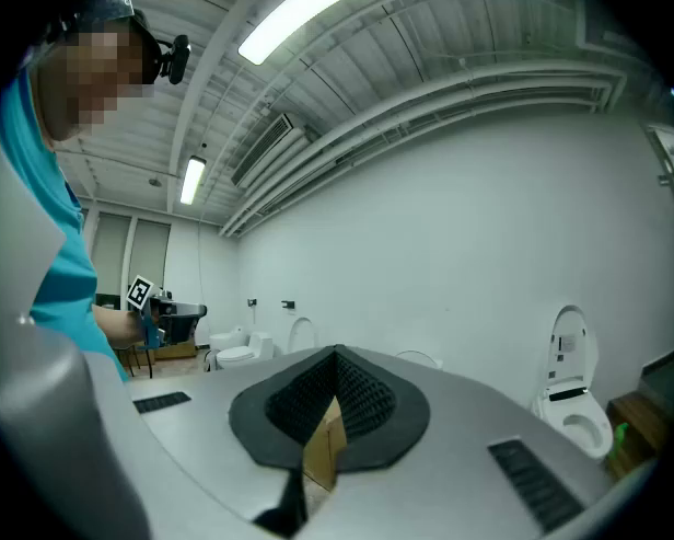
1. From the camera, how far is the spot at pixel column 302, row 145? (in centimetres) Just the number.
135.2
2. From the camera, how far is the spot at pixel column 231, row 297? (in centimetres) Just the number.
332.7
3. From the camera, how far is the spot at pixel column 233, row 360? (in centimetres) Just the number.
168.3
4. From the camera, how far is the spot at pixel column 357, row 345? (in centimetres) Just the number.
147.0
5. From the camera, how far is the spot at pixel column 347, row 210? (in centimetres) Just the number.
167.2
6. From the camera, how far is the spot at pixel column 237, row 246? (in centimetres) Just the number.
361.8
